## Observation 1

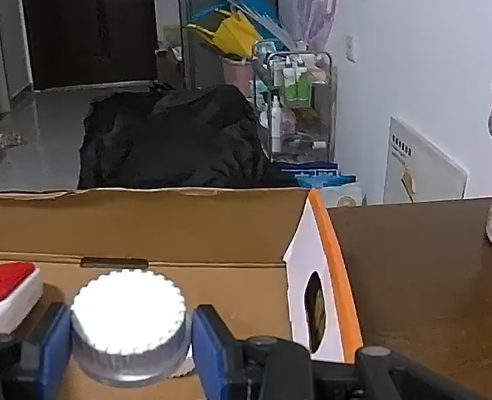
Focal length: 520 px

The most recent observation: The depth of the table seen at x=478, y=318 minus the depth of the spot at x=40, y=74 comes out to -400.3 cm.
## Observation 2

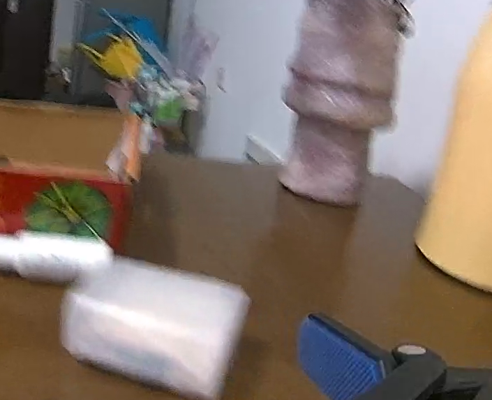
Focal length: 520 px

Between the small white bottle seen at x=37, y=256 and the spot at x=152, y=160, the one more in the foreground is the small white bottle seen at x=37, y=256.
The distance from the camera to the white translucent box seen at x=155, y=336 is 23.8 cm.
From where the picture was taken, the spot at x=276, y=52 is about 147.6 cm away.
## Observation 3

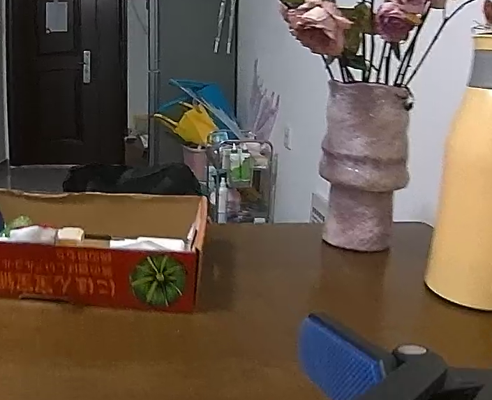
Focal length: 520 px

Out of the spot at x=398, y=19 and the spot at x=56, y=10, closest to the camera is the spot at x=398, y=19.
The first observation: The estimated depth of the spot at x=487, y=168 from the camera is 96.5 cm.
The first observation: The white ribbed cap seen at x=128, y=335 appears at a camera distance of 13.2 cm.
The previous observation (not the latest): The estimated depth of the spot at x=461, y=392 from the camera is 8.6 cm.
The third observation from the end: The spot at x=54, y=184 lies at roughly 245.2 cm from the camera.
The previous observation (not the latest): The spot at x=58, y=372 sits 24.7 cm from the camera.
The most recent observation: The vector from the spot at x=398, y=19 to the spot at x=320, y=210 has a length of 115.4 cm.
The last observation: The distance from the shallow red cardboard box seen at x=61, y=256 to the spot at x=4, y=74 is 464.3 cm.
